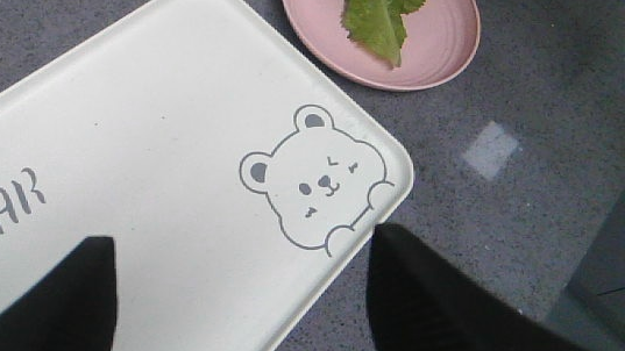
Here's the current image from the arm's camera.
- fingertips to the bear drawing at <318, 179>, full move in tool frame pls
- 69 millimetres to the right, 142 millimetres down and 312 millimetres forward
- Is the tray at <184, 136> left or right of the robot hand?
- left
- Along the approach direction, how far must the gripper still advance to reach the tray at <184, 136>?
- 319 millimetres
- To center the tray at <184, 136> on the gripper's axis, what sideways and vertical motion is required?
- 38 millimetres to the left and 107 millimetres down
